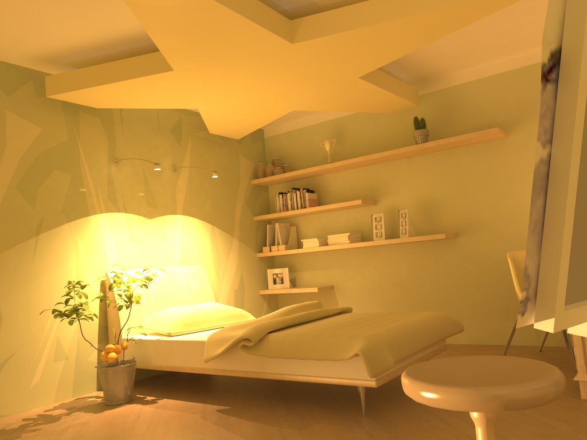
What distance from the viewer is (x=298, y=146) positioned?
557cm

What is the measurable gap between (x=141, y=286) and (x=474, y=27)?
119 inches

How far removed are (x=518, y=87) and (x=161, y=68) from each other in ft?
9.51

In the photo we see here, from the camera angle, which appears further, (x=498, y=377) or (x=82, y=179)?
(x=82, y=179)

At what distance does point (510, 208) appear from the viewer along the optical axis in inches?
168

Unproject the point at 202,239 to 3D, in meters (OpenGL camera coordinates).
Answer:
(-0.88, -0.19, -4.88)

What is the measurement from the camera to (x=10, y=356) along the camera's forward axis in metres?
3.35

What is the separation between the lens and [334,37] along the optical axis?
305cm

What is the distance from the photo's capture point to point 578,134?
0.50m

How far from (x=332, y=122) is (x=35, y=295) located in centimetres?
323

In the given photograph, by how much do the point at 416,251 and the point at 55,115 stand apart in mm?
3263

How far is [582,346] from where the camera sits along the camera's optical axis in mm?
2654

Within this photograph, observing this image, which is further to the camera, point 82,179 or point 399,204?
point 399,204

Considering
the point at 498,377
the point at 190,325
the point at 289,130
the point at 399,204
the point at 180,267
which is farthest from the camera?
the point at 289,130

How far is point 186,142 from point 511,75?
2.96 meters

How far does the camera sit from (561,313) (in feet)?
1.71

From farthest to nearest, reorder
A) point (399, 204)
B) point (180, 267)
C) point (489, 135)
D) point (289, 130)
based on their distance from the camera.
point (289, 130)
point (399, 204)
point (180, 267)
point (489, 135)

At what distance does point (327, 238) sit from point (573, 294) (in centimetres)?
468

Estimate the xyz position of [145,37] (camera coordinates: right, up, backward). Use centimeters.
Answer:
(-98, 121, -337)

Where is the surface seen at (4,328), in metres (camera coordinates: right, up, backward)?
(-1.90, -0.71, -3.34)

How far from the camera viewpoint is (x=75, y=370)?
12.1 feet

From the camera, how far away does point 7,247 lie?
342 centimetres

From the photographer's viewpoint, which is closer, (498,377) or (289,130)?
(498,377)
